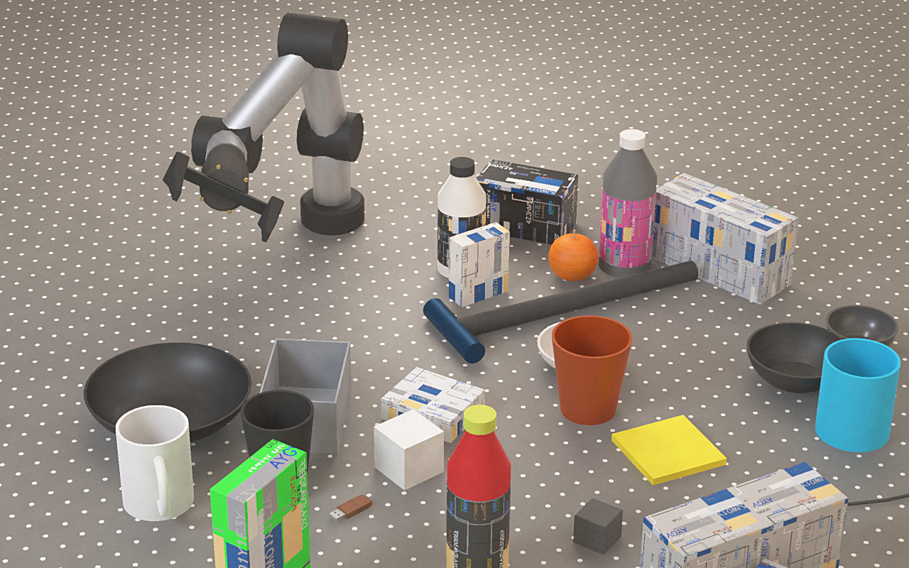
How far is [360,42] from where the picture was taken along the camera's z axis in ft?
9.692

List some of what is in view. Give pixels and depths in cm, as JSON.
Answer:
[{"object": "bowl", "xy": [170, 383], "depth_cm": 210.6}, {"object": "USB stick", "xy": [351, 508], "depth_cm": 191.7}]

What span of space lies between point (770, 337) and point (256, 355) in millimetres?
588

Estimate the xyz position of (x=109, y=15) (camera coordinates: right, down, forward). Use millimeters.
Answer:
(-552, -428, 3036)

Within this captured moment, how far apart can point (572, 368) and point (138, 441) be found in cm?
46.1

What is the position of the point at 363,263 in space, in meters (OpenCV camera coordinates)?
(-0.113, -0.025, 2.358)

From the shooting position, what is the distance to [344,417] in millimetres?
2054

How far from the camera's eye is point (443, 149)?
103.72 inches

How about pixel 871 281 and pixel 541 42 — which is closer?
pixel 871 281

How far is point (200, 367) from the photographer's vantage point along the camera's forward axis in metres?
2.109

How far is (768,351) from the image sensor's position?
2162mm

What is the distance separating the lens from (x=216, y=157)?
7.112 feet

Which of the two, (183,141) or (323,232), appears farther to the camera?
(183,141)

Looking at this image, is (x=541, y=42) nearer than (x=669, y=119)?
No

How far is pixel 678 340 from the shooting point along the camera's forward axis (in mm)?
2210

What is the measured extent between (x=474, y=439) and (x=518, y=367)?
425mm

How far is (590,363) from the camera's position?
200.5cm

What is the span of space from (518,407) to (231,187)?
0.407m
